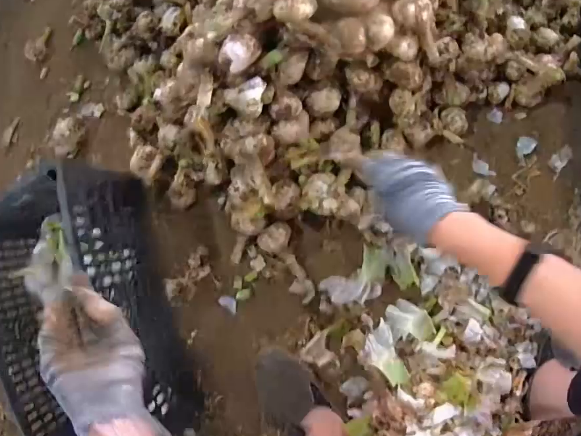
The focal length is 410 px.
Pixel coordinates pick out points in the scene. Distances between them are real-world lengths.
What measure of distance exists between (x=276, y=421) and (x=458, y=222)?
485 millimetres

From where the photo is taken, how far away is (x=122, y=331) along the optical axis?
32.5 cm

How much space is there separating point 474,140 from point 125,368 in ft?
1.971

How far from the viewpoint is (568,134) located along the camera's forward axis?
58.2cm

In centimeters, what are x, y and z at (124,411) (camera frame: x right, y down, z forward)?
(-13.0, 13.7, 25.9)

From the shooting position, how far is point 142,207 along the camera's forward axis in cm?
70.1

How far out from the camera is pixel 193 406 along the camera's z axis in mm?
684

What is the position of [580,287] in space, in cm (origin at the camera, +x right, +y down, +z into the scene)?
(22.9, 5.4, 26.0)

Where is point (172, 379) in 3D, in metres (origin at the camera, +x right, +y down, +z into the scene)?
(-0.233, 0.293, 0.697)

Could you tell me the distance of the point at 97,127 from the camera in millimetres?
768

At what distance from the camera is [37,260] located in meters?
0.629

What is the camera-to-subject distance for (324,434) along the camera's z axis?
1.788ft

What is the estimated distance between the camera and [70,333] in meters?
0.323

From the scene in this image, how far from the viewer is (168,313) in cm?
69.7
